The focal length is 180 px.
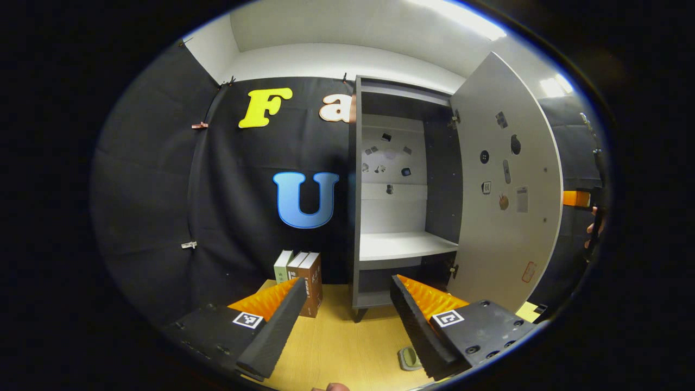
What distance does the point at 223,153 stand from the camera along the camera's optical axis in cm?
68.0

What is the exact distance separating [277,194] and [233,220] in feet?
0.89

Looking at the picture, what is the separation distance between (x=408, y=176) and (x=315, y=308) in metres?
0.76

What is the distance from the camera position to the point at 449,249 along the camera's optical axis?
1.562 feet

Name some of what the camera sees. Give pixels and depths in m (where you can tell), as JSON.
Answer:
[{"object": "tall grey cabinet", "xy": [402, 195], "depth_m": 0.765}, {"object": "tabletop", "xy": [342, 342]}]

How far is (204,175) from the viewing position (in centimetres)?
64.1

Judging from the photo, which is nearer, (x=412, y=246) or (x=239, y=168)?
(x=412, y=246)

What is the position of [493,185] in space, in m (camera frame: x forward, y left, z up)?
(0.349, -0.403, 0.037)

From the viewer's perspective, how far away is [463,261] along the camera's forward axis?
434mm

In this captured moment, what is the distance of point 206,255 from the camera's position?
0.62 meters

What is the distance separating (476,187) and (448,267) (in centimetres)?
34.0

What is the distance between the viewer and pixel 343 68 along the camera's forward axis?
86.4cm

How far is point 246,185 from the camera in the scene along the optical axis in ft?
2.42

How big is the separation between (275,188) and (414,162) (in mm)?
689

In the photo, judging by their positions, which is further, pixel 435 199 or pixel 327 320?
pixel 435 199

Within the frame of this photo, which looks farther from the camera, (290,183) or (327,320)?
(290,183)

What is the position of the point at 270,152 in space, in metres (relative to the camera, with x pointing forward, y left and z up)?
(0.772, 0.374, 0.255)

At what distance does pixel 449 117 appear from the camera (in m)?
0.53
